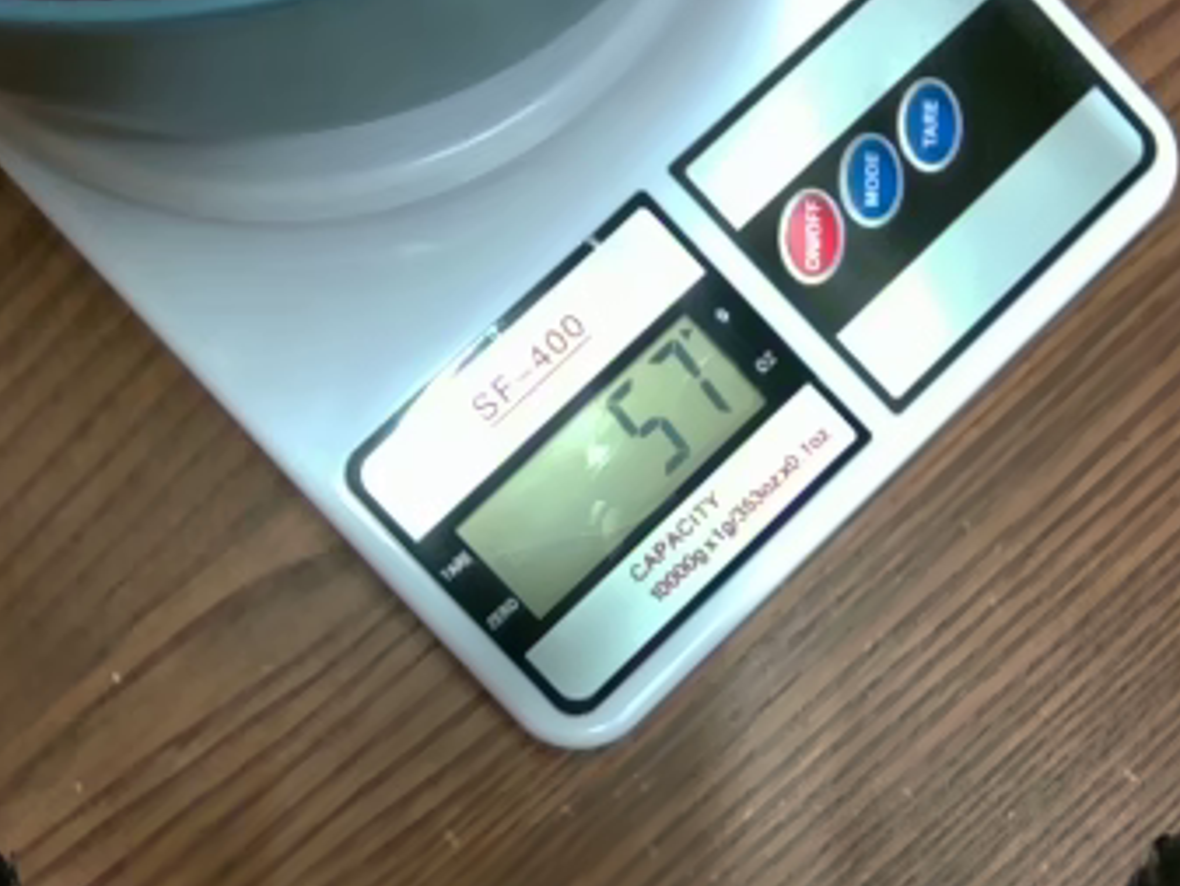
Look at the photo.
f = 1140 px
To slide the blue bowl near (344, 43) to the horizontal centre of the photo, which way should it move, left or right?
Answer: right
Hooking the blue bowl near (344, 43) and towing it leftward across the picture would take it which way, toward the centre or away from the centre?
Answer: away from the centre
